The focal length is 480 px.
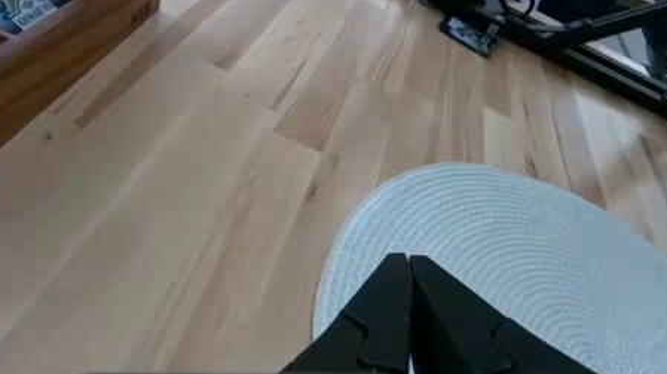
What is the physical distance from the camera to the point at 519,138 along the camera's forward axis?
461 millimetres

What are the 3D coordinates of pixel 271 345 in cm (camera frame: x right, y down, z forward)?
(-3.0, 7.7, 23.7)

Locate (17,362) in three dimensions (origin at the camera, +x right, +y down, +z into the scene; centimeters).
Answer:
(-12.5, 7.0, 19.8)

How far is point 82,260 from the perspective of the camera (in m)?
0.236

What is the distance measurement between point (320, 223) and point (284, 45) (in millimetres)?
200

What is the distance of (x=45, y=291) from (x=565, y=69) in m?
0.644

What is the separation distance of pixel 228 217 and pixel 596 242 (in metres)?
0.299

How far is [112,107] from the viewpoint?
31.1cm

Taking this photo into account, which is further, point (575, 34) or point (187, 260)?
point (575, 34)

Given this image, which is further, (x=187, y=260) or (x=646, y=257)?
(x=646, y=257)

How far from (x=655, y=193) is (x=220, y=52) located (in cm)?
45.8

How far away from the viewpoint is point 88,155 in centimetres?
28.0

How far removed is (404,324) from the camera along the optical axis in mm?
71

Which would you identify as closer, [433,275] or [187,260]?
[433,275]

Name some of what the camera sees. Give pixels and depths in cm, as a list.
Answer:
- tray [27,67]: 26.3 cm

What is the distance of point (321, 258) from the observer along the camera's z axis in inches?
11.12

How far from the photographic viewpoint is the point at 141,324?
22.4 centimetres

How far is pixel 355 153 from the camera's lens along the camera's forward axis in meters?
0.360
